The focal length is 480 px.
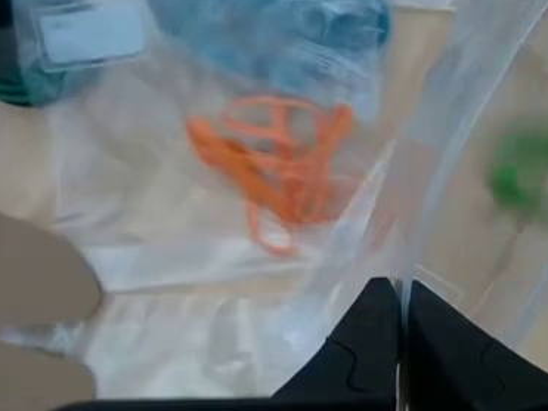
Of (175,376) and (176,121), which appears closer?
(175,376)

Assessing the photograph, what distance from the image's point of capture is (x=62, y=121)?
0.267m

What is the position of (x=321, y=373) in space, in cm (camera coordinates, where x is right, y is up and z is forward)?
(0.6, -2.2, 6.3)

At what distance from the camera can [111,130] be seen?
0.860 feet

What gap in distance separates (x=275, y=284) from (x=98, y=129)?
0.401 feet

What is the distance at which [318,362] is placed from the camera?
66 mm

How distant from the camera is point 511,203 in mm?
226

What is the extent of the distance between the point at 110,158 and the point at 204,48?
2.87 inches

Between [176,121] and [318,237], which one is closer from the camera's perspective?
[318,237]

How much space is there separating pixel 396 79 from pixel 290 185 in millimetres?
83

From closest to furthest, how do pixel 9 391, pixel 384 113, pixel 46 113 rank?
pixel 9 391, pixel 384 113, pixel 46 113

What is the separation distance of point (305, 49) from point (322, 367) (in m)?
0.207

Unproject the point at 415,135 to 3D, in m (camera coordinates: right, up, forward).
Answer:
(0.074, 0.037, 0.242)

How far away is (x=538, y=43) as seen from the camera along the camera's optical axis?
0.248 metres

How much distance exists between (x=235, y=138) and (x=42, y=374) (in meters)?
0.134

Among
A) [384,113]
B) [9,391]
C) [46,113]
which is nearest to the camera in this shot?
[9,391]

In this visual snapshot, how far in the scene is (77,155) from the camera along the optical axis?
0.260 metres

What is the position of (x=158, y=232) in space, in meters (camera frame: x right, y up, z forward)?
(-0.054, -0.013, 0.243)

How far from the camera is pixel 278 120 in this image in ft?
0.812

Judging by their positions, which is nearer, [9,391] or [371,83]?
[9,391]

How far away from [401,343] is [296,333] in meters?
0.146

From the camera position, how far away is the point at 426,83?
250mm

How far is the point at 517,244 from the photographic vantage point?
0.220 metres
